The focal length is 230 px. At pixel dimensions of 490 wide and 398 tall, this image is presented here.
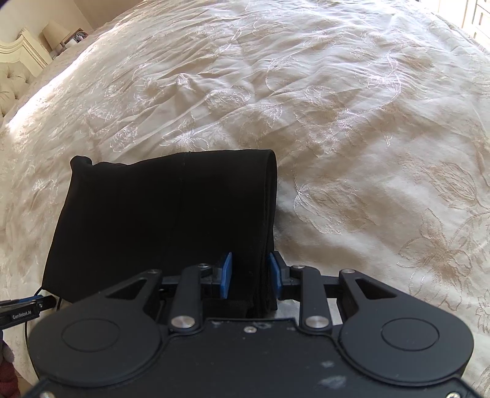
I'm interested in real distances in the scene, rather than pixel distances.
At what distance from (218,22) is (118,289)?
19.71 inches

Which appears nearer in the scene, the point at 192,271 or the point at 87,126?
the point at 192,271

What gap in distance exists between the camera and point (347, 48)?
0.241 metres

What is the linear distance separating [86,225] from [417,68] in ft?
1.423

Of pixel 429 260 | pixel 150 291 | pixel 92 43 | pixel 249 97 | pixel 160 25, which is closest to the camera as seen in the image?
pixel 150 291

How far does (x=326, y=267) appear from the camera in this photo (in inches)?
6.31

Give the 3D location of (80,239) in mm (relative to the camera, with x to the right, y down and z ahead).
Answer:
(-175, 39, 181)

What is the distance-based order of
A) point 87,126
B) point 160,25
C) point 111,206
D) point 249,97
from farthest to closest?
point 160,25 → point 87,126 → point 249,97 → point 111,206

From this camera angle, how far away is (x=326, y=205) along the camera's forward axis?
6.97 inches

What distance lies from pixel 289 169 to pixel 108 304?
17.2cm

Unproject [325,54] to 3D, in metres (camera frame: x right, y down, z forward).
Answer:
(0.094, -0.192, 0.243)

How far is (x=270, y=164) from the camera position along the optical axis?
153 millimetres

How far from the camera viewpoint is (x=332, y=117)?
200mm

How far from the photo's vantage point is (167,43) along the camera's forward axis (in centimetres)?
37.3

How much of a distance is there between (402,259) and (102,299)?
0.584 ft

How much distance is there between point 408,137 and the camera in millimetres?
174

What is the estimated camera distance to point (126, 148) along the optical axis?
263 millimetres

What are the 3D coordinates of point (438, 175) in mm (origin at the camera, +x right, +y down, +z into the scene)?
(162, -22, 151)

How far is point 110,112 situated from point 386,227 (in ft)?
1.385

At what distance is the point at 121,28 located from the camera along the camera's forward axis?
26.17 inches

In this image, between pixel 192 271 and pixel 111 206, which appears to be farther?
pixel 111 206

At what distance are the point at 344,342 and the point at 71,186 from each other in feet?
0.971

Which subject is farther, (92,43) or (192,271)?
(92,43)
